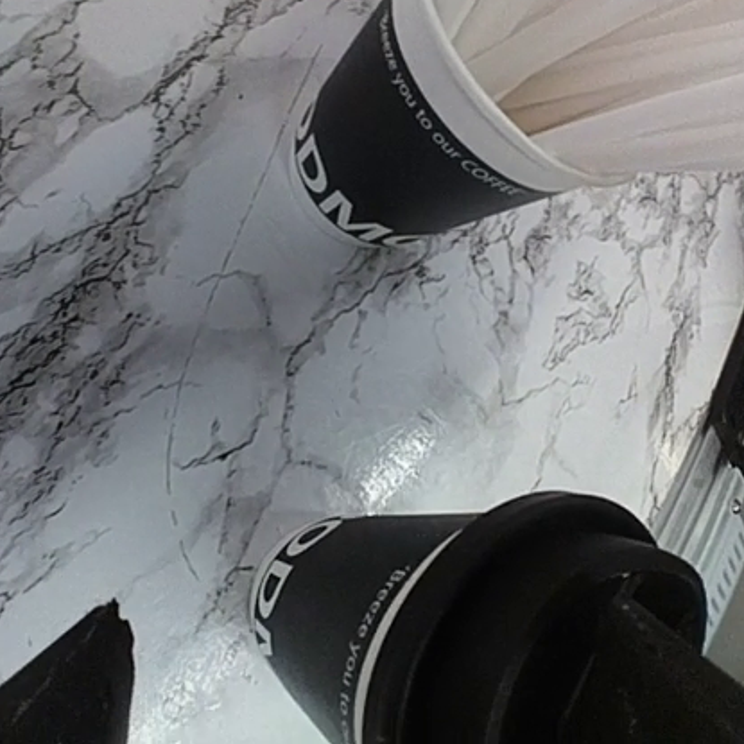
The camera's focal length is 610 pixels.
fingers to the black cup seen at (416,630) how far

I'd put it at 0.4 in.

